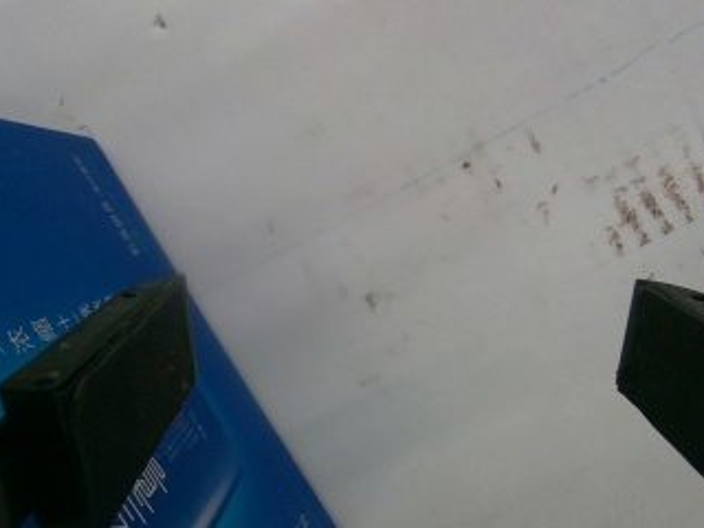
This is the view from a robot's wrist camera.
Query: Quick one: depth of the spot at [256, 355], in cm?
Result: 24.0 cm
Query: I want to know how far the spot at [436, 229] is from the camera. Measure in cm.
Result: 22.7 cm
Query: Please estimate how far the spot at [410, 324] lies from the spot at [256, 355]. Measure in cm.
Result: 7.9 cm
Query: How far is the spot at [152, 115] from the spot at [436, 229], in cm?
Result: 13.9 cm
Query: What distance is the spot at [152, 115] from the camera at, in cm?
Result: 21.3 cm
